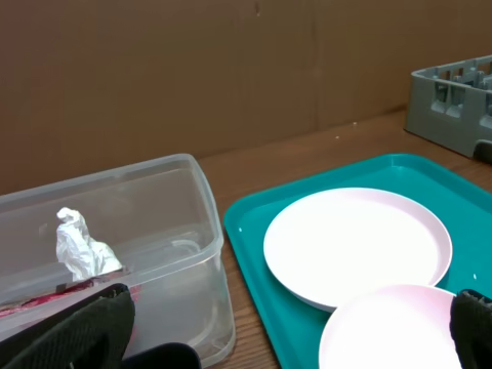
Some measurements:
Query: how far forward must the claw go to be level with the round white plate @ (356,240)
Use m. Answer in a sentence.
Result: The fingertips would come level with the round white plate @ (356,240) after a forward move of 0.227m.
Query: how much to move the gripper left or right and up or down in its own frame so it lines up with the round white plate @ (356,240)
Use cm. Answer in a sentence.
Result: To center the round white plate @ (356,240) on the tool axis, the gripper moves 6.7cm to the right and 14.0cm down.
